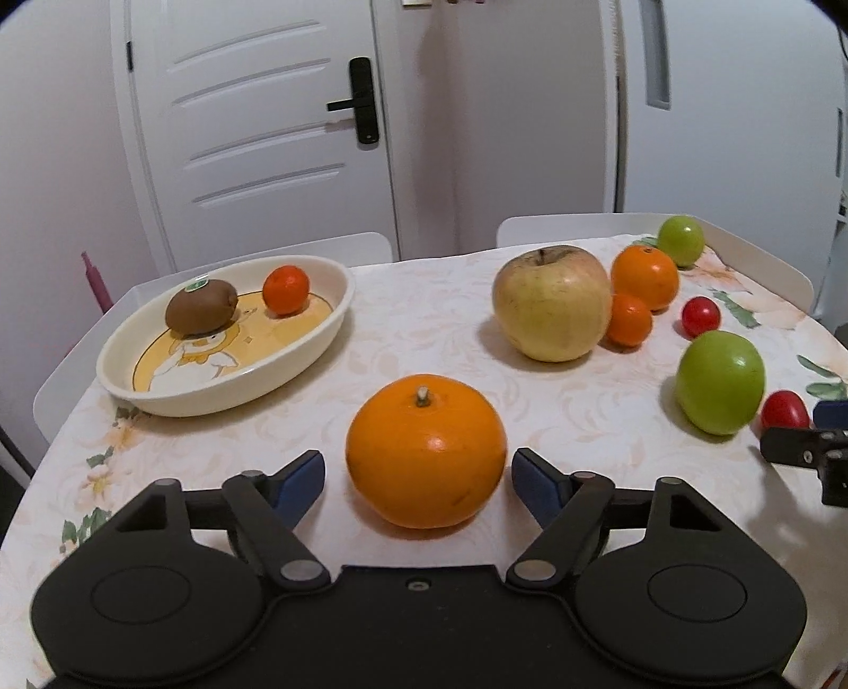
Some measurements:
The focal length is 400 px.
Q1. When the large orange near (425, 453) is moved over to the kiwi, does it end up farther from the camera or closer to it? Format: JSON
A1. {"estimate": "farther"}

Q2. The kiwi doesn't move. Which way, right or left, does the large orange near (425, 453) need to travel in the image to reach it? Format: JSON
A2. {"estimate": "left"}

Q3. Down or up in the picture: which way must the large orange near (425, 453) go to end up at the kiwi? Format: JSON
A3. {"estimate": "up"}

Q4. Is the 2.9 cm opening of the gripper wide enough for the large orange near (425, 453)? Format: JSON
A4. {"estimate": false}

